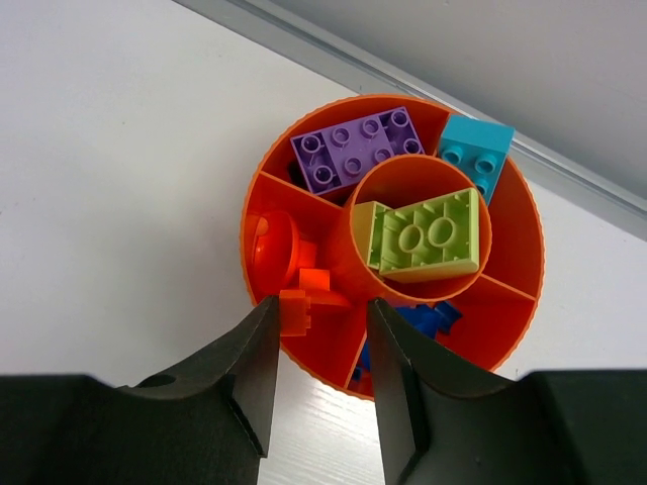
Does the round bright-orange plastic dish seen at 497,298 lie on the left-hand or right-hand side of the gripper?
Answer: Right.
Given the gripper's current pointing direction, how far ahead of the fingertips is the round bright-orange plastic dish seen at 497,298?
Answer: 0.034m.
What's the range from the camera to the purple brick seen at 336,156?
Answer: 0.193m.
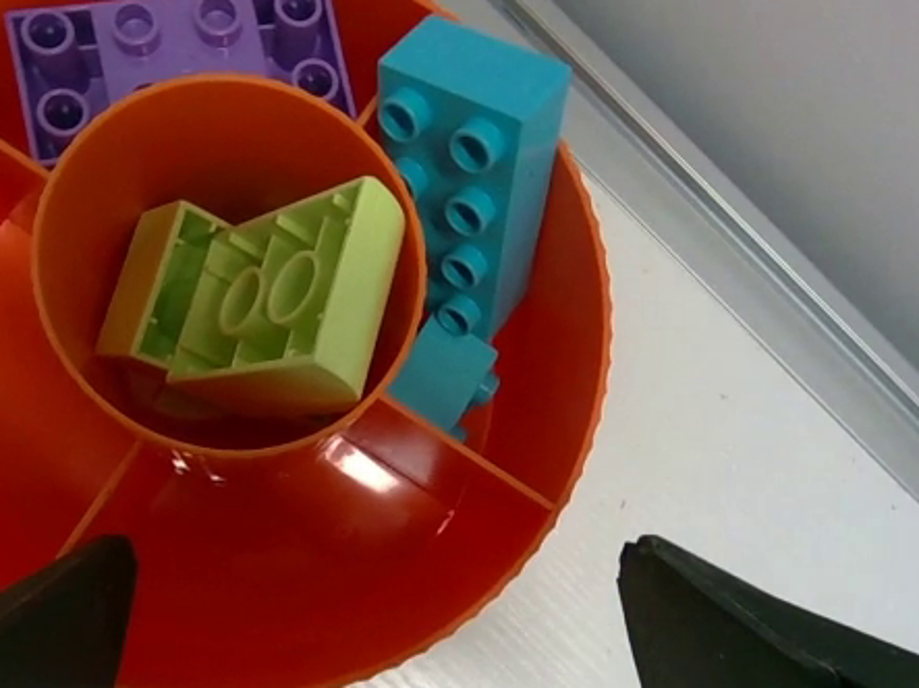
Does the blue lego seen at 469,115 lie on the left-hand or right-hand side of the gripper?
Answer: Right.
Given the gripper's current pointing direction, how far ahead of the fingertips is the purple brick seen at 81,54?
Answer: 0.075m.
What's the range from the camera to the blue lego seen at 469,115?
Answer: 0.150m.
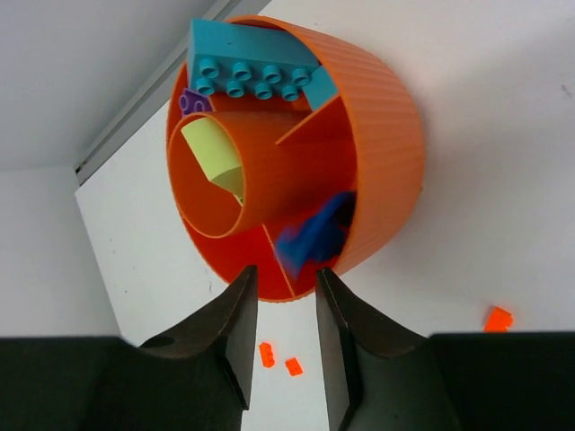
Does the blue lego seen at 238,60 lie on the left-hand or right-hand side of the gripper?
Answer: Left.
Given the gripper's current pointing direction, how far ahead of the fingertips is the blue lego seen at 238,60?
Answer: 0.089m.
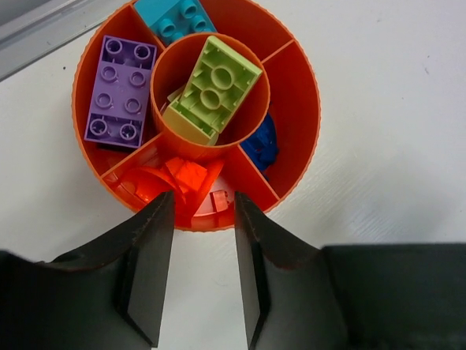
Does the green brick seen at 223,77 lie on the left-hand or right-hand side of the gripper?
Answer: Right.
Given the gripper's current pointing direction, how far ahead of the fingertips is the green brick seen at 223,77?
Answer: 0.059m.
